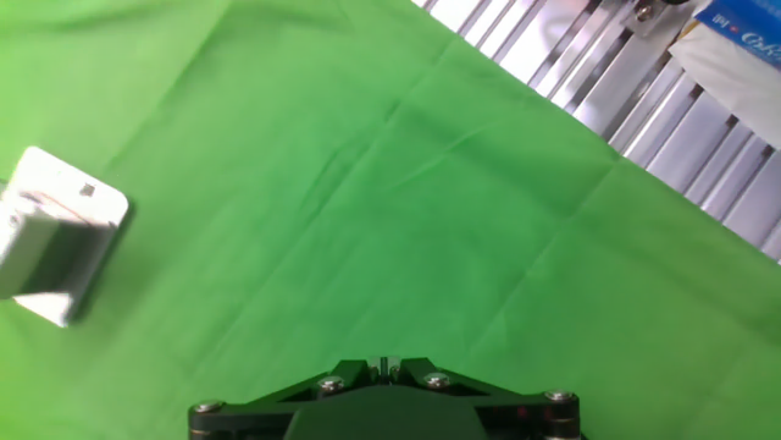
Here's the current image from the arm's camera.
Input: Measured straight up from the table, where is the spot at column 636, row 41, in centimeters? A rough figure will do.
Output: 0cm
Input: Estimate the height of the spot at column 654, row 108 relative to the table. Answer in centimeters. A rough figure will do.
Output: 0cm
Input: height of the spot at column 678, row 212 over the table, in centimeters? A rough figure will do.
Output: 2cm
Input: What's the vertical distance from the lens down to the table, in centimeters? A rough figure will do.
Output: 50cm
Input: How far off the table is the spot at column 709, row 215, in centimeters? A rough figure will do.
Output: 2cm
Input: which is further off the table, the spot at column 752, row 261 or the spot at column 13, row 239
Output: the spot at column 13, row 239
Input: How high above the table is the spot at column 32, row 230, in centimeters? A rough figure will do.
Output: 9cm
